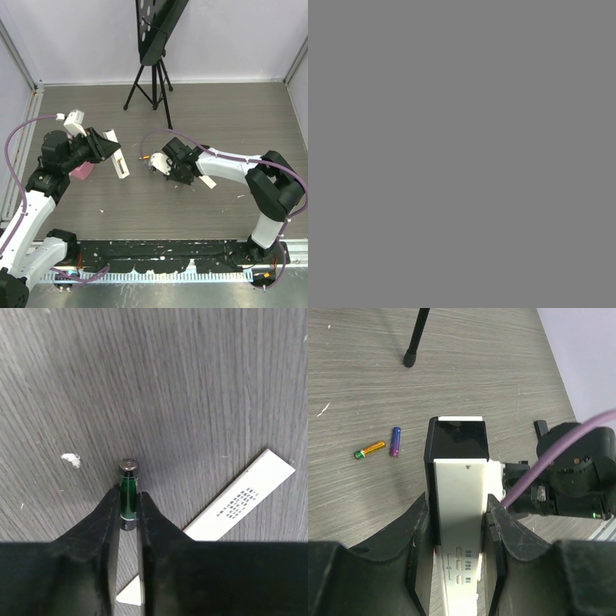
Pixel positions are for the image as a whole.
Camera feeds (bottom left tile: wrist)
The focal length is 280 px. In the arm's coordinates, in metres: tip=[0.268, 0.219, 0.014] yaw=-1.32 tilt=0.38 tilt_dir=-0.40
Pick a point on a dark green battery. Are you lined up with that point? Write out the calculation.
Dark green battery: at (128, 491)
Going straight down, the gripper lands at: (127, 494)
Offset right in the image ≈ -0.001 m
Offset up in the image ≈ 0.007 m
Image right, in the arm's axes = (cos(yaw), sin(yaw)) = (cos(-1.32), sin(-1.32)) = (0.248, -0.969)
Image up, in the arm's axes = (-sin(yaw), cos(yaw)) = (0.969, 0.248)
Move = offset right × image right + offset up × image up = -0.001 × (0.248, -0.969) + 0.007 × (0.969, 0.248) = (0.007, 0.003) m
Target = tip + move = (0.268, 0.219) + (0.007, 0.003) = (0.275, 0.222) m
Length of the move = √(0.007² + 0.003²) = 0.008 m
Lined up (within 0.02 m)? 0.008 < 0.02, so yes
